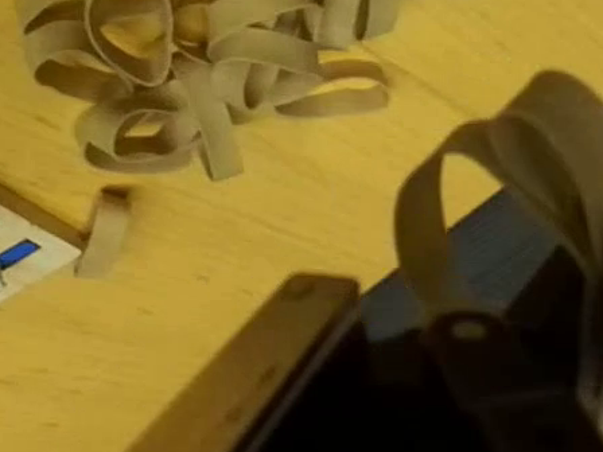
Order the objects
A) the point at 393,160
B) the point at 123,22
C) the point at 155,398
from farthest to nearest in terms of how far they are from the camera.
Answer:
the point at 155,398
the point at 393,160
the point at 123,22

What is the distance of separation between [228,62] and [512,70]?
0.449ft

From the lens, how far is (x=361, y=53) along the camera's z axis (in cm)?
40.4

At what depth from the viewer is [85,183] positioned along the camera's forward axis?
42.3 cm

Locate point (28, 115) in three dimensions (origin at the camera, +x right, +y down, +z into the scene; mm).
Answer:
(-99, -42, 383)

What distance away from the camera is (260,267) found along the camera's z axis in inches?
20.17

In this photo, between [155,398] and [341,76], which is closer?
[341,76]

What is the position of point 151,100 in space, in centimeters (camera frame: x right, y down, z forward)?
(-5.6, -4.9, 39.0)

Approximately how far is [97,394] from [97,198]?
17.9 centimetres

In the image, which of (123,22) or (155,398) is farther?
(155,398)

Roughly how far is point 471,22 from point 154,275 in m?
0.198

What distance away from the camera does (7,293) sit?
0.458m

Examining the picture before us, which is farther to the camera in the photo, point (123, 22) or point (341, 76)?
point (341, 76)

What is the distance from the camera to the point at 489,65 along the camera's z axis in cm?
43.3

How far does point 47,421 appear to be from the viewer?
57.9 cm

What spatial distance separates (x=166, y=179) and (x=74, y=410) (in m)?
0.200

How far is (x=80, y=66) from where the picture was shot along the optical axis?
0.367m

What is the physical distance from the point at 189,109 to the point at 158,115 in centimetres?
1.2

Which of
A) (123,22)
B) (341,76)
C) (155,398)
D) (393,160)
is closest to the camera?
(123,22)

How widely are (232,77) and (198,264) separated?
0.132 meters

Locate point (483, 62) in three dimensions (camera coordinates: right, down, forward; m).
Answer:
(0.081, -0.073, 0.430)

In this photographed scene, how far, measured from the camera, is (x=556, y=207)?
0.153 m

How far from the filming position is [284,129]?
16.93 inches
